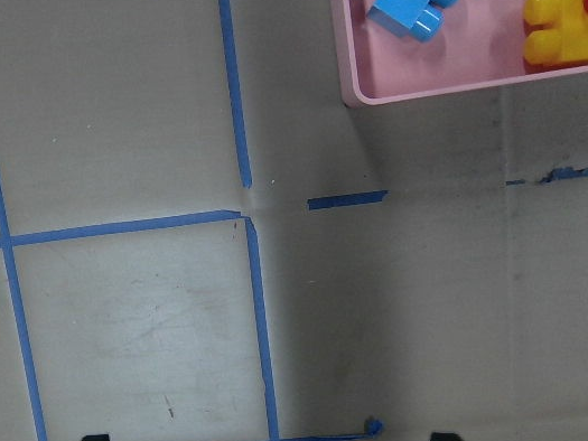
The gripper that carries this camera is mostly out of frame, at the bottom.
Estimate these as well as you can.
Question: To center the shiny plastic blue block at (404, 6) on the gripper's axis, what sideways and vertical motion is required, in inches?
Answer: 5.0 in to the right, 9.0 in up

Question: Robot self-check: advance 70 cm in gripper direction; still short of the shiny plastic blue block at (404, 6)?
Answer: No

